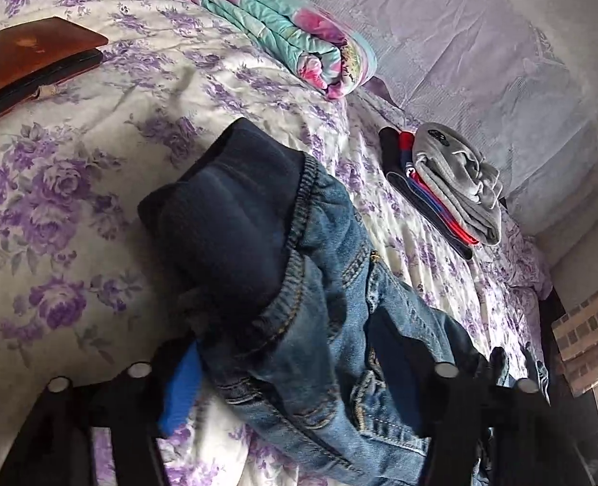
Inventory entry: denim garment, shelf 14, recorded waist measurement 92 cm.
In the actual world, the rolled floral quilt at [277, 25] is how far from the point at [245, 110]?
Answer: Approximately 0.297 m.
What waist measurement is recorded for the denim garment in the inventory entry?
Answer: 92 cm
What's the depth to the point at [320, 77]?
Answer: About 0.443 m.
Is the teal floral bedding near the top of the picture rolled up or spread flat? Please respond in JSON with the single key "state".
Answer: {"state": "rolled up"}
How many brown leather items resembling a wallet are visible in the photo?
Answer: Just one.
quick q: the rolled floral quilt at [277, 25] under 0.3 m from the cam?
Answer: no
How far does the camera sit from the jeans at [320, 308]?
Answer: It's about 0.110 m away.
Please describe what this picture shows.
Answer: A blue denim garment lies on a purple floral sheet in front of a black gripper, with other textiles and a brown leather item nearby.
